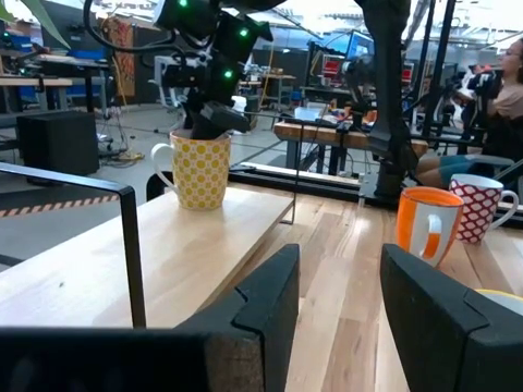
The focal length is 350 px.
Which direction, left or right, do you sweep the yellow mug at (199, 156) to get it farther from the gripper, as the camera sees it?
Left.
If the orange-patterned mug at (430, 210) were exchanged with the yellow mug at (199, 156), would the orange-patterned mug at (430, 210) have to travel leftward in the camera's view?
Yes.
If the next step is backing off from the orange-patterned mug at (430, 210), which way, left or right in the camera image, should the gripper head?
Left.
